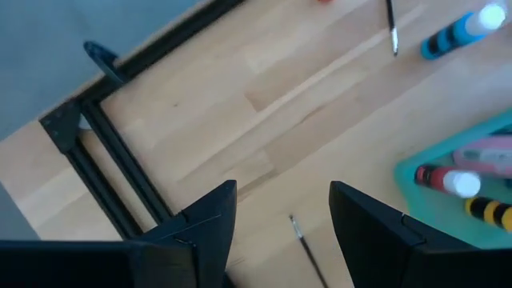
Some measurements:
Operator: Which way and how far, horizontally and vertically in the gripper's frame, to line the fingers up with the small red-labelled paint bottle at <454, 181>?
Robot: right by 8.1 inches, down by 3.0 inches
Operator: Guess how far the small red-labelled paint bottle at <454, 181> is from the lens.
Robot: 11.2 inches
